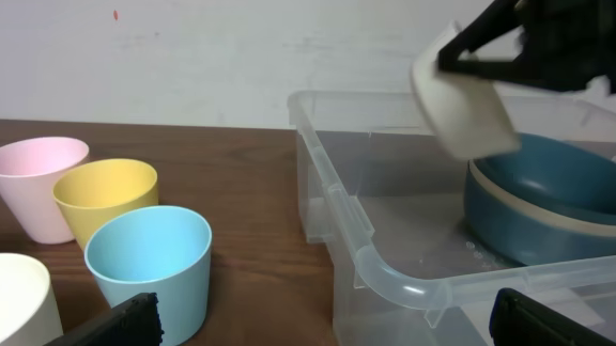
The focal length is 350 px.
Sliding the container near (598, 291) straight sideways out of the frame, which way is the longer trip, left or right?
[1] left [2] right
1
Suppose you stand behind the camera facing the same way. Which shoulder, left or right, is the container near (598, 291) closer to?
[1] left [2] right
2
